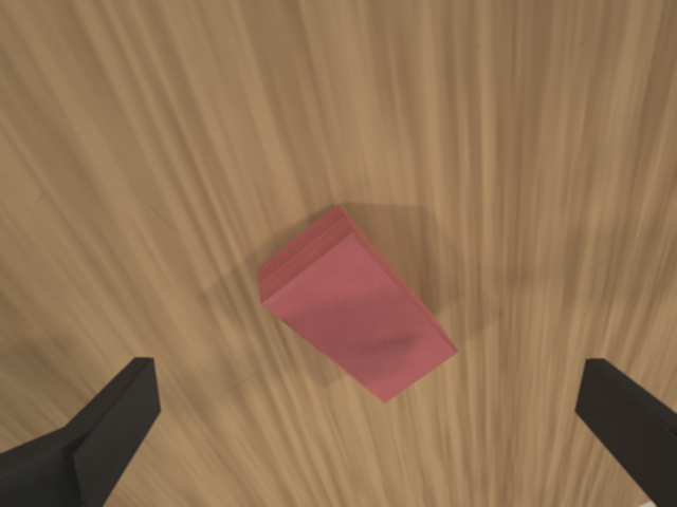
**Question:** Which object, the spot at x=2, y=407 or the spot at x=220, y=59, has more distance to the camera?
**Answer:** The spot at x=2, y=407 is farther.

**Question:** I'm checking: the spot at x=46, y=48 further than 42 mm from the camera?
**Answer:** Yes.

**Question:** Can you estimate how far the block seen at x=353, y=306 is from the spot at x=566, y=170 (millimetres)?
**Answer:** Looks like 90 mm.

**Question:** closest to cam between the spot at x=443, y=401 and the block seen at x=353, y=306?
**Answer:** The block seen at x=353, y=306 sits closer.

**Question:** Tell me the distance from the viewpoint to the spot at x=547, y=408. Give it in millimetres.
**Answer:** 217 mm from the camera.

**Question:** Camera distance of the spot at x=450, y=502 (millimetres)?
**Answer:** Roughly 245 mm from the viewpoint.

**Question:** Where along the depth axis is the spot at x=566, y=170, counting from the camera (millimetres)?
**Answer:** It's 141 mm away.

